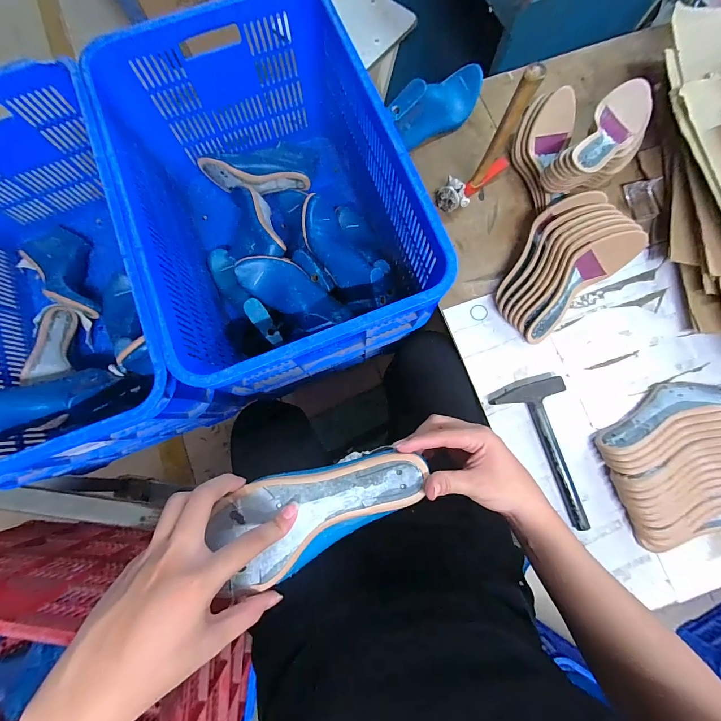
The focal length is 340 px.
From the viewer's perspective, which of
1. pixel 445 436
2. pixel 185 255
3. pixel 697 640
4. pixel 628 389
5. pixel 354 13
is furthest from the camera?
pixel 697 640

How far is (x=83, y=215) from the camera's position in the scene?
2.660 feet

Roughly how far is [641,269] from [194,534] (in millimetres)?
801

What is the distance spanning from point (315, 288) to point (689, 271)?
2.185 ft

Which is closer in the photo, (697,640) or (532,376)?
(532,376)

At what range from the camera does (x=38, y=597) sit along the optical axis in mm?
551

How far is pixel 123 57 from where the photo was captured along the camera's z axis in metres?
0.575

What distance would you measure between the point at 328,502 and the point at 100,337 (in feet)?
2.423

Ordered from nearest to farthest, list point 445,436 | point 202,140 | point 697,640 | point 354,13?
point 445,436, point 202,140, point 354,13, point 697,640

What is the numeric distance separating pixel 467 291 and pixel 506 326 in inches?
3.63

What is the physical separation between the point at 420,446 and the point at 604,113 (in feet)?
2.264

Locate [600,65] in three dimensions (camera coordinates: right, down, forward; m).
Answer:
(0.516, -0.634, 0.734)

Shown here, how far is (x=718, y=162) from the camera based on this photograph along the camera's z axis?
54.7 cm

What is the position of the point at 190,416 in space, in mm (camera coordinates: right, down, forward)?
(-292, 97, 587)

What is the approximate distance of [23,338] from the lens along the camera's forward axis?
2.433 feet

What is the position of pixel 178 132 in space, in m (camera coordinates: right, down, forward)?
(-0.391, -0.491, 0.735)

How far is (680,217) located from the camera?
0.599 m

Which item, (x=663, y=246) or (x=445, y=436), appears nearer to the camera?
(x=445, y=436)

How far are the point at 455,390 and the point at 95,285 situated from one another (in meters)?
0.845

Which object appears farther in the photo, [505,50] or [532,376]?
[505,50]

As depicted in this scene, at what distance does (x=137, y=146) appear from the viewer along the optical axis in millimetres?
624

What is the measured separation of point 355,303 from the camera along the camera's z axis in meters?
0.679

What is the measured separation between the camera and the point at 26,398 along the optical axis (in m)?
0.608
